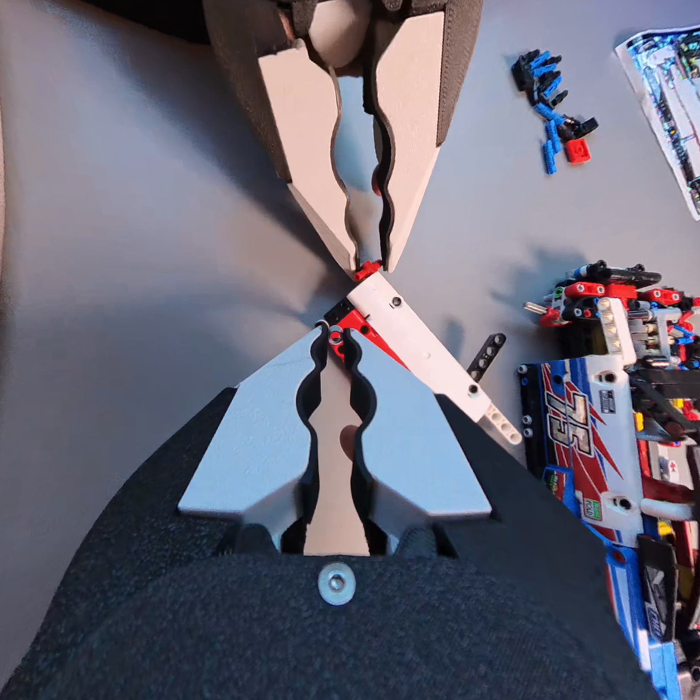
spatial distance point (83, 399) to point (230, 75) (cm): 14.8
point (406, 459)/point (343, 477) farther from lens: point (343, 477)
depth to point (161, 275) (cm): 16.2
